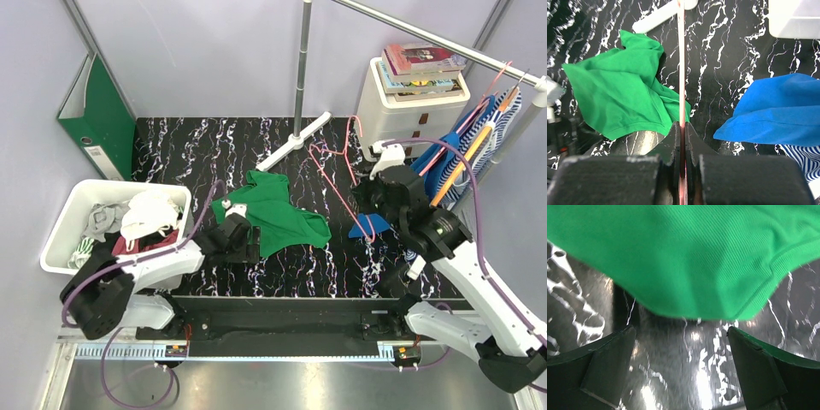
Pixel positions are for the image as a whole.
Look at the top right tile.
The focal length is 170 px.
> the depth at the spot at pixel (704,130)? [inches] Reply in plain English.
The camera is separated from the spot at pixel (704,130) by 16.4 inches.
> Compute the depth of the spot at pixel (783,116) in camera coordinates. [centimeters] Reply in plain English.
The estimated depth of the spot at pixel (783,116) from the camera is 26.5 centimeters.
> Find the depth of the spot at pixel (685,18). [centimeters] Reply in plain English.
The spot at pixel (685,18) has a depth from the camera of 49.7 centimeters.
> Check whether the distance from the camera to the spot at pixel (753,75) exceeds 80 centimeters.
no
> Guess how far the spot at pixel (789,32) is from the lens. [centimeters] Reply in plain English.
The spot at pixel (789,32) has a depth from the camera of 41.9 centimeters.
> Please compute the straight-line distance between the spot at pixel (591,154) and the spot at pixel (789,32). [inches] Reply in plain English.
The straight-line distance between the spot at pixel (591,154) and the spot at pixel (789,32) is 23.8 inches.
